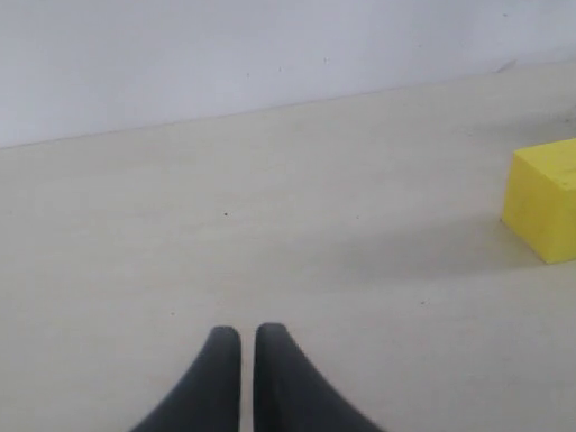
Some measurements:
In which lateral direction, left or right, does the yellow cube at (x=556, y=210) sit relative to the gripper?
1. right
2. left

1.

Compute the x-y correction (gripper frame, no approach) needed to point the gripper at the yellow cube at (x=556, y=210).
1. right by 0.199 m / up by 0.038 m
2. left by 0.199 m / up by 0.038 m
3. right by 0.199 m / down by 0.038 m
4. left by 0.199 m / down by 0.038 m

3.

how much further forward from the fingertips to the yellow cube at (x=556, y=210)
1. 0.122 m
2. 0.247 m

2.

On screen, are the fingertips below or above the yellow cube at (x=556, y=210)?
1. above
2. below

2.

